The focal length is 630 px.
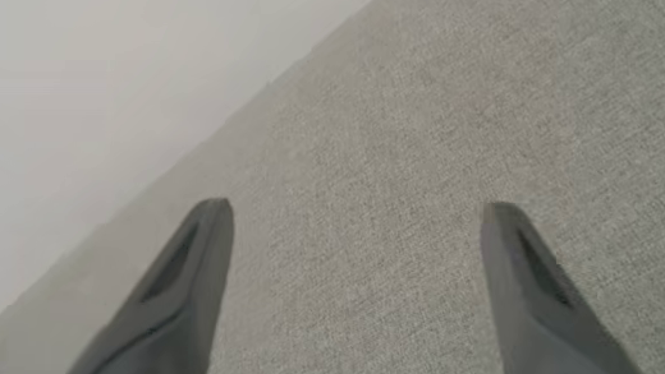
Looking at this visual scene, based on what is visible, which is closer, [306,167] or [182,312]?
[182,312]

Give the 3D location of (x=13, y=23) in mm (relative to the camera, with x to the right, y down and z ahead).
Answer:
(-325, -166, 634)

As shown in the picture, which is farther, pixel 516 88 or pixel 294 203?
pixel 294 203

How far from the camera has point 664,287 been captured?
171 mm

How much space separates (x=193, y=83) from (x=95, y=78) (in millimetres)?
104

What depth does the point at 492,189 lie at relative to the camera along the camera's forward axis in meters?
0.229

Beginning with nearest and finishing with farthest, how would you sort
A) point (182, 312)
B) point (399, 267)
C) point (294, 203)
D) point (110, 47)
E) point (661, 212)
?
point (182, 312) < point (661, 212) < point (399, 267) < point (294, 203) < point (110, 47)

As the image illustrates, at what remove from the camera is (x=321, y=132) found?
0.337 metres

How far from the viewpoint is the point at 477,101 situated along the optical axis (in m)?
0.261

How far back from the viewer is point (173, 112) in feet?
2.357

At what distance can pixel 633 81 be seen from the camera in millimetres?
212

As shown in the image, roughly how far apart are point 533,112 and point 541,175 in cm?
3.0

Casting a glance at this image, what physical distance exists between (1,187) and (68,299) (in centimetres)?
36.6

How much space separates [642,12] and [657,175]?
2.92 inches

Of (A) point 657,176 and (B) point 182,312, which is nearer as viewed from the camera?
(B) point 182,312

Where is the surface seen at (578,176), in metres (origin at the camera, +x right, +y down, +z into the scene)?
(0.080, -0.004, 0.206)

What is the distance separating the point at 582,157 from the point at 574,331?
0.455 feet

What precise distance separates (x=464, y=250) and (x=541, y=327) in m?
0.141

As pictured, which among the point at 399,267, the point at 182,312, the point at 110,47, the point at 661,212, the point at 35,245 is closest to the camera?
the point at 182,312

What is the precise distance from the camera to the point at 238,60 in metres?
0.683

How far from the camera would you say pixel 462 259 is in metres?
0.222

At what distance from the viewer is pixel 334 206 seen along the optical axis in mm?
288

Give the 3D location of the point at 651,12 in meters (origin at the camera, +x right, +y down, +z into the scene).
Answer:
(0.116, -0.064, 0.223)
